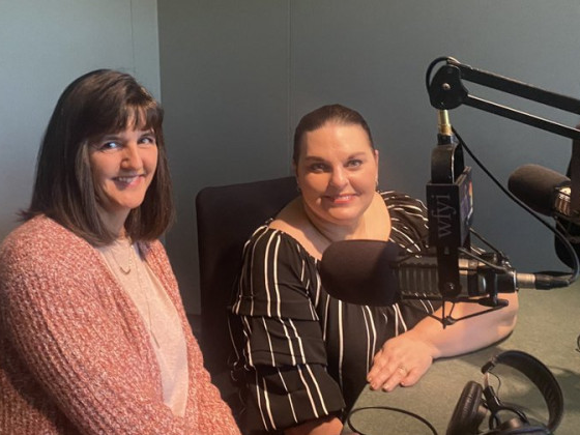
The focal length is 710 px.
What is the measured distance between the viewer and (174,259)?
111 inches

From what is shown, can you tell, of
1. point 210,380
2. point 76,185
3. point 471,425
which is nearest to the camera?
point 471,425

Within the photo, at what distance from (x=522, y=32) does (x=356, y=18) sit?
0.52 m

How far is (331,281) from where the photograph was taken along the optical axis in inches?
36.0

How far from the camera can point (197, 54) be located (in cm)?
257

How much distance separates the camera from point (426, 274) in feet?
2.78

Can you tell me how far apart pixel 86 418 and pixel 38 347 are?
131 mm

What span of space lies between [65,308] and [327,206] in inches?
28.3

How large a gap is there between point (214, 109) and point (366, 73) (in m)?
0.60

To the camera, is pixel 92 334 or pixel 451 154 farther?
pixel 92 334

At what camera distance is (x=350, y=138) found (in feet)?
5.36

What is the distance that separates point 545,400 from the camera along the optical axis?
1113mm

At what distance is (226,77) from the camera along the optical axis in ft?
8.37

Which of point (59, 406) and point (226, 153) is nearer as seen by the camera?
point (59, 406)

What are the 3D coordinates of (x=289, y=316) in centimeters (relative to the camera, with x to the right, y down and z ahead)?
(0, 21, 148)

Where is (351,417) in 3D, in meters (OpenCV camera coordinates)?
(0.10, 0.31, 1.10)

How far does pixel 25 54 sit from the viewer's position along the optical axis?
1.85 m

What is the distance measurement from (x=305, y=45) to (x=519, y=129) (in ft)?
2.49

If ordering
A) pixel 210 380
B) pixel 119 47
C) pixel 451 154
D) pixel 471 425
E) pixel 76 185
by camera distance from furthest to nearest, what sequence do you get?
pixel 119 47, pixel 210 380, pixel 76 185, pixel 471 425, pixel 451 154

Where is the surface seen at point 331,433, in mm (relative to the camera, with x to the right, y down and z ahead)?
(83, 426, 1394)

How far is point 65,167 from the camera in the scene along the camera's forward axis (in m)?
1.23

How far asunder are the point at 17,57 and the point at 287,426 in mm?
1158

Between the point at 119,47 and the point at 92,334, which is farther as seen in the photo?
the point at 119,47
